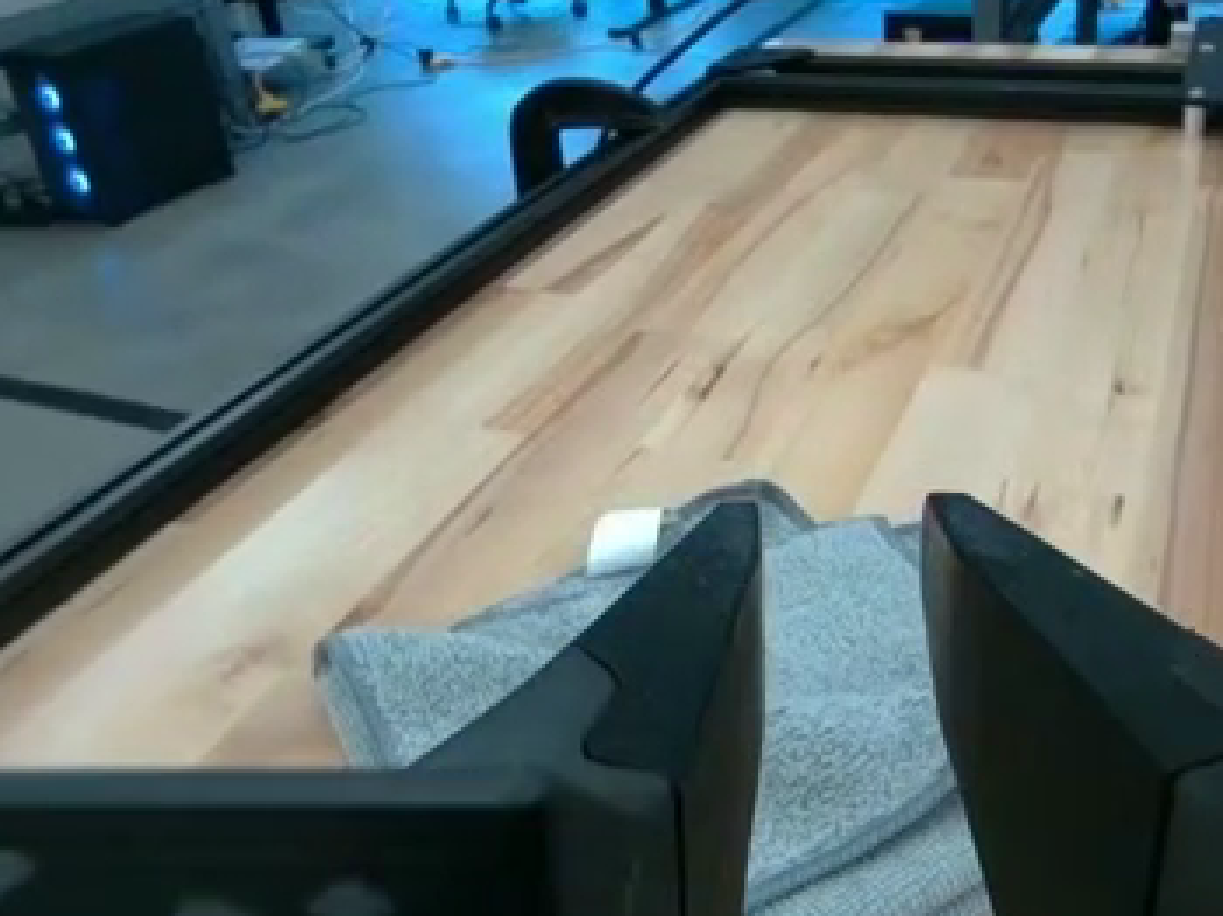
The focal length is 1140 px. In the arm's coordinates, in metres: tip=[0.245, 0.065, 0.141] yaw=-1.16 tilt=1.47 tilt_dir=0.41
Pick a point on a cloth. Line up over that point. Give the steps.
Cloth: at (822, 707)
Spot straight below the gripper: below the image
Gap right in the image ~ 0.004 m
Gap up in the image ~ 0.115 m
Image right, in the arm's axes = (cos(yaw), sin(yaw)) = (cos(-1.16), sin(-1.16)) = (0.399, -0.917)
Image up, in the arm's axes = (-sin(yaw), cos(yaw)) = (0.917, 0.399)
Move = gap right * image right + gap up * image up = 0.004 * (0.399, -0.917) + 0.115 * (0.917, 0.399) = (0.107, 0.042) m
New position = tip + move = (0.245, 0.065) + (0.107, 0.042) = (0.352, 0.107) m
Distance to move = sqrt(0.107**2 + 0.042**2) = 0.115 m
Lined up before the move (within 0.02 m)? 0.115 >= 0.02, so no
